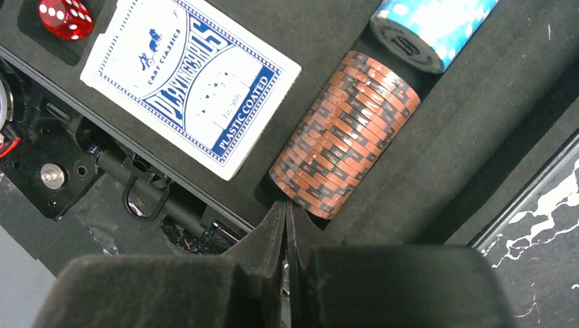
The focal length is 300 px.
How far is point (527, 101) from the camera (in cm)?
14.6
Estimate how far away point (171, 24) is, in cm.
13.7
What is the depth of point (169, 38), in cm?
13.8
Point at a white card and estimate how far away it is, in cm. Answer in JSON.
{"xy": [179, 65], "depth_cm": 13.9}
